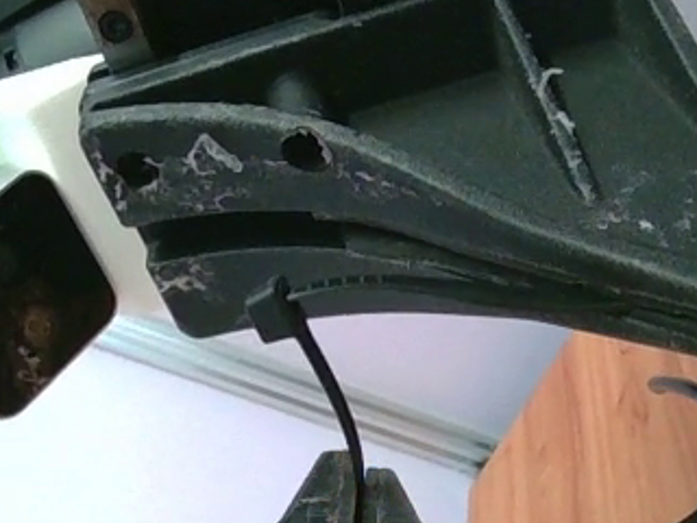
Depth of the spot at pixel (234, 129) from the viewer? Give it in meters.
0.144
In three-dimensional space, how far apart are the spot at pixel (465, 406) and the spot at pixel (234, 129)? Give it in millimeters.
746
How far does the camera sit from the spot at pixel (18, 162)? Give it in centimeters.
18.3
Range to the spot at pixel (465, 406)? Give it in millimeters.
856
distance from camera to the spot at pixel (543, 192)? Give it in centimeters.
12.9
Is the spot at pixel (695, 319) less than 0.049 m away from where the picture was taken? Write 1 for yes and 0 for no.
0
